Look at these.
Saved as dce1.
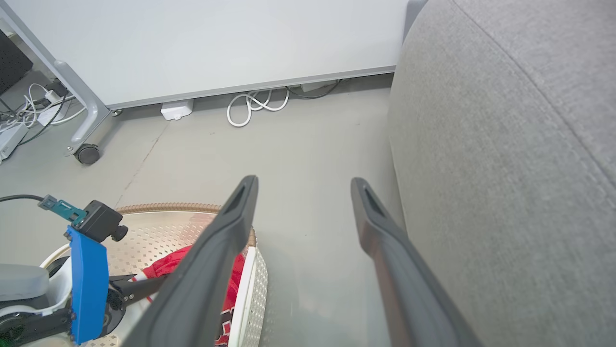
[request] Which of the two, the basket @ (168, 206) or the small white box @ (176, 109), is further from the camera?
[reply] small white box
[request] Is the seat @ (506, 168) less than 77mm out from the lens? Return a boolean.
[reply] False
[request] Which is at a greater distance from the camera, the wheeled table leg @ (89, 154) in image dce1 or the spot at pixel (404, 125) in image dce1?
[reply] wheeled table leg @ (89, 154) in image dce1
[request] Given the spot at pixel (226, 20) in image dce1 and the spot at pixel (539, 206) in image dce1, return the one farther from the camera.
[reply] spot at pixel (226, 20) in image dce1
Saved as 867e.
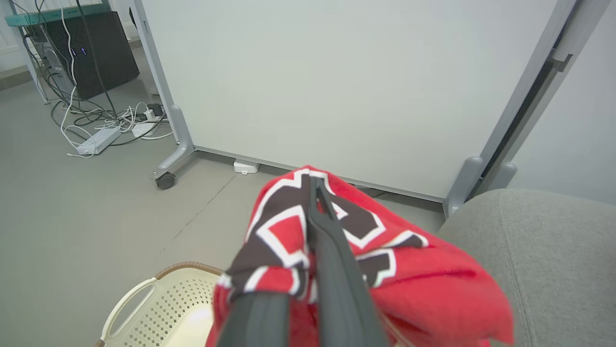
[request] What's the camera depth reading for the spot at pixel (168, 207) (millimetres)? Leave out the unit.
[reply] 775
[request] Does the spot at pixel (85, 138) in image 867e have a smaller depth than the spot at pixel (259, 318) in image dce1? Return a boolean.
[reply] False
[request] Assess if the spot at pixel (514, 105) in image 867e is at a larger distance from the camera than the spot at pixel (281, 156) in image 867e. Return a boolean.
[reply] False
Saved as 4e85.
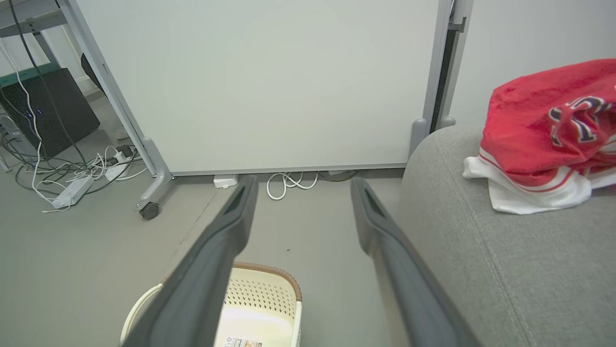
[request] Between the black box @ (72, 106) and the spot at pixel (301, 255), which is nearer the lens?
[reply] spot at pixel (301, 255)
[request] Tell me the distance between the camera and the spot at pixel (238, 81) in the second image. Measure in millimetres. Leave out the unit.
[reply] 689
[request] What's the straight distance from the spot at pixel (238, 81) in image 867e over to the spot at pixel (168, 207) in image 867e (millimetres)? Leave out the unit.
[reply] 473
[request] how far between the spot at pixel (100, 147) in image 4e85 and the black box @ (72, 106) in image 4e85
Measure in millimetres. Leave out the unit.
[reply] 468
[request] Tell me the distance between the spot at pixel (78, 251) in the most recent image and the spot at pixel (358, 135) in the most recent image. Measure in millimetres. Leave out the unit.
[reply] 1029
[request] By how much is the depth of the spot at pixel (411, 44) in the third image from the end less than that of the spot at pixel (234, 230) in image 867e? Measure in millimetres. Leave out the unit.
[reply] 415
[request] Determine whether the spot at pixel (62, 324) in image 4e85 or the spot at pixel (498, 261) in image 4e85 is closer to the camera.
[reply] spot at pixel (498, 261) in image 4e85
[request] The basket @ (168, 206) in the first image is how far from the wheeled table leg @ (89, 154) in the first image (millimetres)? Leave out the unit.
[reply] 563
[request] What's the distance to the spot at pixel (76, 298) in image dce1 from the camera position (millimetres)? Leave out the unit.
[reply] 184
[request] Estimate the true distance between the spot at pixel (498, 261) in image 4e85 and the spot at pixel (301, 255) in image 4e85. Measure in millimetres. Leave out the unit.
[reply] 498
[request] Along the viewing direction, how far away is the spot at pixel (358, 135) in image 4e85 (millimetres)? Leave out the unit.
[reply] 763
